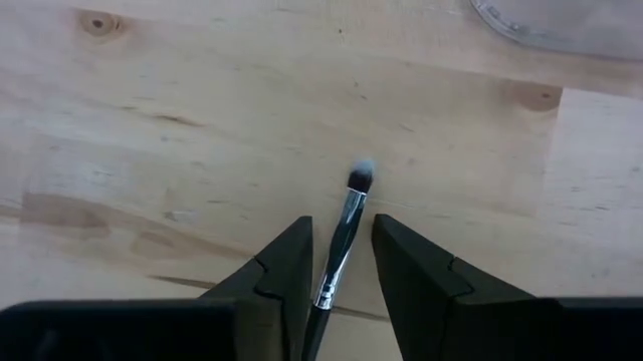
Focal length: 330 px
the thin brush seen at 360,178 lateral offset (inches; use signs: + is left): -0.1
